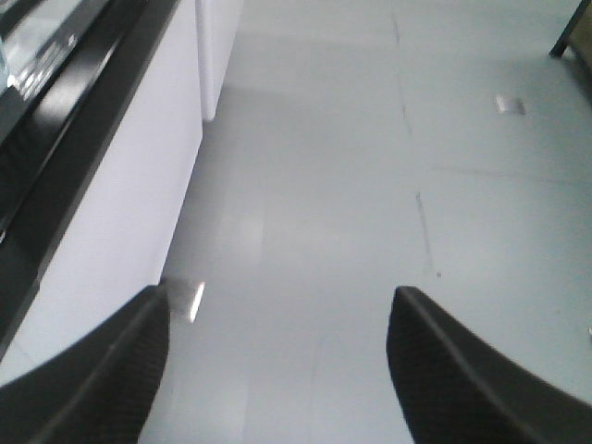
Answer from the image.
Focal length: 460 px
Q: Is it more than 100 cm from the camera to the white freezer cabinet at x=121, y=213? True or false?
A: false
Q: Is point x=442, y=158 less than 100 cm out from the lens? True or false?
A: false
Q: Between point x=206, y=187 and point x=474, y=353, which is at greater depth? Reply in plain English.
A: The more distant is point x=206, y=187.
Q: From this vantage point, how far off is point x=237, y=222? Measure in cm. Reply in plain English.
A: 134.7 cm.
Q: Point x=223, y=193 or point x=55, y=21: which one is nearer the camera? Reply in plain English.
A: Point x=55, y=21 is closer to the camera.
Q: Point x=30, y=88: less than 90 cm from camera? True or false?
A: true
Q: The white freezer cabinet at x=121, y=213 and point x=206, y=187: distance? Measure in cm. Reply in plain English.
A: About 76.5 cm apart.
